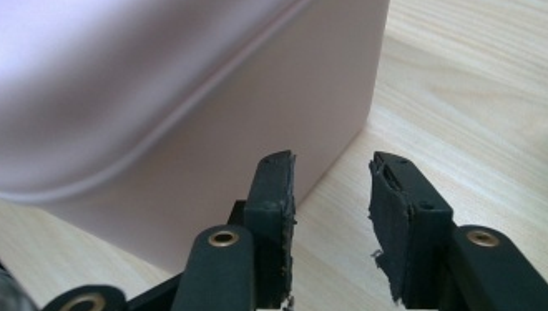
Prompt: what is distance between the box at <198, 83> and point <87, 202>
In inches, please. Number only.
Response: 1.6

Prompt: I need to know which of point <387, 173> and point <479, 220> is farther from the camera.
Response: point <479, 220>

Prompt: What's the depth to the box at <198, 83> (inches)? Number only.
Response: 3.0

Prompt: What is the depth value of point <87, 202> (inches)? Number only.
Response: 3.5

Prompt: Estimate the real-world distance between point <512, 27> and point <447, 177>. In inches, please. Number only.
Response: 5.5

